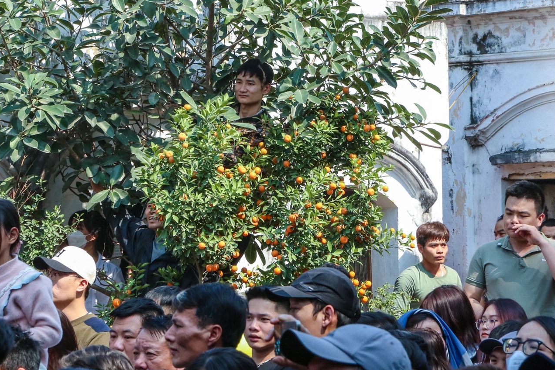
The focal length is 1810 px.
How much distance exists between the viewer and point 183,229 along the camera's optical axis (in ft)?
35.2

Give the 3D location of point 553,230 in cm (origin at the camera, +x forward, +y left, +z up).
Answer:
(1737, -264, -43)

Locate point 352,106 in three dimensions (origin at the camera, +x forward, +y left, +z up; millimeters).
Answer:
(12543, -519, 543)

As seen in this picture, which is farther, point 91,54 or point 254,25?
point 91,54

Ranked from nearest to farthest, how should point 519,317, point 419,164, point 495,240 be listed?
point 519,317
point 495,240
point 419,164

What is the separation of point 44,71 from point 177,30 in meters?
1.07

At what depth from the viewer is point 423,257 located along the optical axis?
13.2m

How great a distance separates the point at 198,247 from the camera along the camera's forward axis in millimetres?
10897

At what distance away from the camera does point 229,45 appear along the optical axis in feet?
47.1

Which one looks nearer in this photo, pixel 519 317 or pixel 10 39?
pixel 519 317

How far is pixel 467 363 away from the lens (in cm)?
862

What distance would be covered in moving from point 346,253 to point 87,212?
3098mm

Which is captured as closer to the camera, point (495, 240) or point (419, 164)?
point (495, 240)

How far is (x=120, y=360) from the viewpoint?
755 cm

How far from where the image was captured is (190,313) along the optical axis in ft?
24.3

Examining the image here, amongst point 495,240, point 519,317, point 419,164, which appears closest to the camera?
point 519,317

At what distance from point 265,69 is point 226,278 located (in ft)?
5.58

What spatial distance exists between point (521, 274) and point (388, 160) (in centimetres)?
599

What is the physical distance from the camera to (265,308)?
8076 mm

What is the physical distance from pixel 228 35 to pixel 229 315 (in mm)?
6619

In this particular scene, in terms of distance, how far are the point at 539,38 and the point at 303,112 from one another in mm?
10683

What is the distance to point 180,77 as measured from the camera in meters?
13.4

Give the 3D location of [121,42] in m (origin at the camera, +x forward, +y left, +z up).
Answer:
(12.58, 1.09, 0.99)
